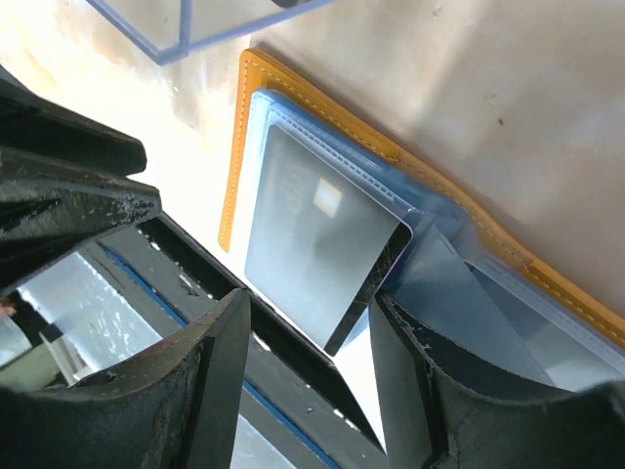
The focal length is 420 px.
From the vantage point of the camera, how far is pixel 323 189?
0.128 meters

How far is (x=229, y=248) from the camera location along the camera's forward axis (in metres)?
0.198

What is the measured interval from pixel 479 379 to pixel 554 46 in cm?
6.6

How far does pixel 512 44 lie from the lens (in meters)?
0.087

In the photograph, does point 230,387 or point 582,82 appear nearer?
point 582,82

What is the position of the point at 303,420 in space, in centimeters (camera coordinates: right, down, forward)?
(-0.6, 11.8, 26.6)

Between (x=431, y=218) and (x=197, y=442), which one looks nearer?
(x=197, y=442)

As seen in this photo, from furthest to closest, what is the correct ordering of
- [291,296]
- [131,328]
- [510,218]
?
[131,328] → [291,296] → [510,218]

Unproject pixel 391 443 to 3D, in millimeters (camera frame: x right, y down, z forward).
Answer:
(20, 52, 105)

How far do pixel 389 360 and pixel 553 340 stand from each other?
0.046 meters

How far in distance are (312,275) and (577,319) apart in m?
0.083

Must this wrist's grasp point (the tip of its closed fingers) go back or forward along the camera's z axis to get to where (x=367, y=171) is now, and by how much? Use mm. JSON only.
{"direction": "back", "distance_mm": 33}

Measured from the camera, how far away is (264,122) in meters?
0.132

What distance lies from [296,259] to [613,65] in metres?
0.107

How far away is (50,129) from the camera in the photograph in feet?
0.447

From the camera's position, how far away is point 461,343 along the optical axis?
12.6cm

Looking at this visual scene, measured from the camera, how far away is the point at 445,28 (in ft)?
0.307

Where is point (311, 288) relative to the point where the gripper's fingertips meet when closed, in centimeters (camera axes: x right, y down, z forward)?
(0.1, -0.1, 0.9)

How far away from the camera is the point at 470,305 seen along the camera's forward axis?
117 millimetres

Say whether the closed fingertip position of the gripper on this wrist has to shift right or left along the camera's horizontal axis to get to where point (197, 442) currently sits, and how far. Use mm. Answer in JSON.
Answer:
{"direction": "left", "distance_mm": 21}

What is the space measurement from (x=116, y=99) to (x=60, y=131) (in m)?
0.071

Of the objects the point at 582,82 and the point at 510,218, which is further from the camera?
the point at 510,218

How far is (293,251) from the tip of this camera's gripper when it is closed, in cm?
1.7

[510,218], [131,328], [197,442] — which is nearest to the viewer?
[197,442]

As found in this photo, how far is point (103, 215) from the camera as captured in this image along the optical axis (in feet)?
0.456

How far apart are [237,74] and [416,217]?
0.078m

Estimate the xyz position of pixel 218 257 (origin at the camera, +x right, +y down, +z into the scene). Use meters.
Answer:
(-0.049, 0.012, 0.223)
